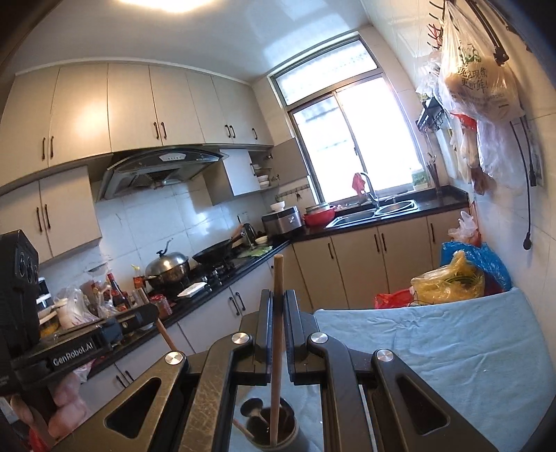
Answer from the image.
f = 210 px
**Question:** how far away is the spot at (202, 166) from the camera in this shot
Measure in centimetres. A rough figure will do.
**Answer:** The depth is 144 centimetres.

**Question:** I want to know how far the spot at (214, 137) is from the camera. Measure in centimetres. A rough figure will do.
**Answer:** Estimated at 149 centimetres.

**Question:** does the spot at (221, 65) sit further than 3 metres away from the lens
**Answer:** no

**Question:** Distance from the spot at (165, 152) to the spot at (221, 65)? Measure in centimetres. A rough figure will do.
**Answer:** Around 126 centimetres, point to point.

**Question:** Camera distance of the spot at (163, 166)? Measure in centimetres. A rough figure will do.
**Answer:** The spot at (163, 166) sits about 109 centimetres away.

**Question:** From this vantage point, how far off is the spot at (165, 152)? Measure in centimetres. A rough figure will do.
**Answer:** The depth is 105 centimetres.

